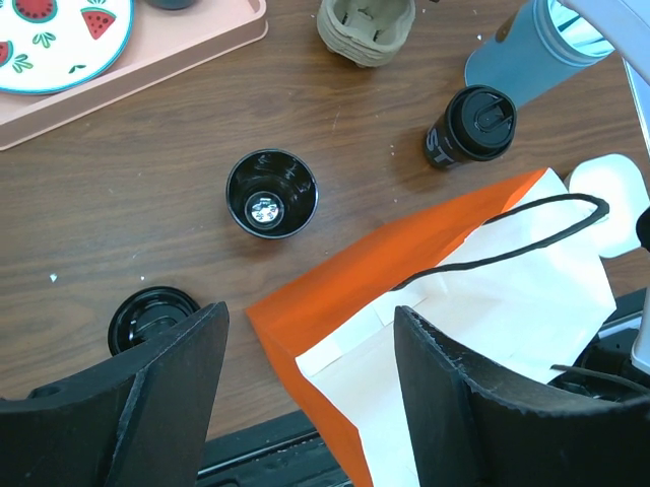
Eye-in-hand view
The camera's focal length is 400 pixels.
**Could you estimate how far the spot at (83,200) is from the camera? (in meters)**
0.431 meters or so.

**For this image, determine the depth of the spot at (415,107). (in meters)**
About 0.547 meters.

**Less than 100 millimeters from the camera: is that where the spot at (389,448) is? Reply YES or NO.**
NO

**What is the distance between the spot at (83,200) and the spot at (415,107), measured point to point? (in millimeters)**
It comes to 430 millimeters.

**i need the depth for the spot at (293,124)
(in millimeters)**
About 500 millimeters from the camera.

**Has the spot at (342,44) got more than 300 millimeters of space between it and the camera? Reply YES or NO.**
YES

